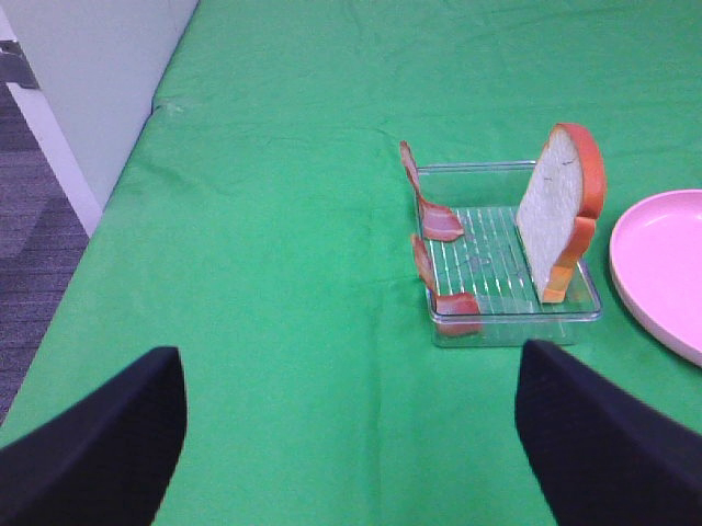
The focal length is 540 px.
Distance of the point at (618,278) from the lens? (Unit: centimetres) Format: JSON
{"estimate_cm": 46.7}
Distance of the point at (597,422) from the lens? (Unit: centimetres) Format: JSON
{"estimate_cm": 8.8}
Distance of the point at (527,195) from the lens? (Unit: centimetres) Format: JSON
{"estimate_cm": 52.3}
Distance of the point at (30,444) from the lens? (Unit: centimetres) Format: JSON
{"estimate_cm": 7.9}
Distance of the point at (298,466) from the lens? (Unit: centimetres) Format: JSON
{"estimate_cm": 39.5}
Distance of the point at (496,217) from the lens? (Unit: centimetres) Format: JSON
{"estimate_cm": 56.3}
